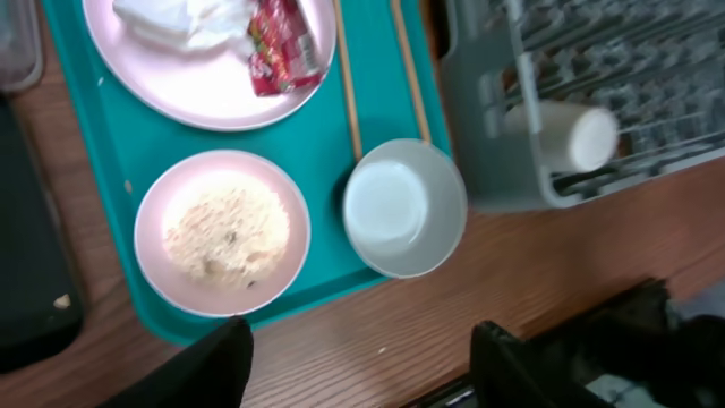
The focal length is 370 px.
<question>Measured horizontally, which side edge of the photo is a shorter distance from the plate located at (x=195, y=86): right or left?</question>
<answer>Left</answer>
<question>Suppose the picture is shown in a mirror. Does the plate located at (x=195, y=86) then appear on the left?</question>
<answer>No</answer>
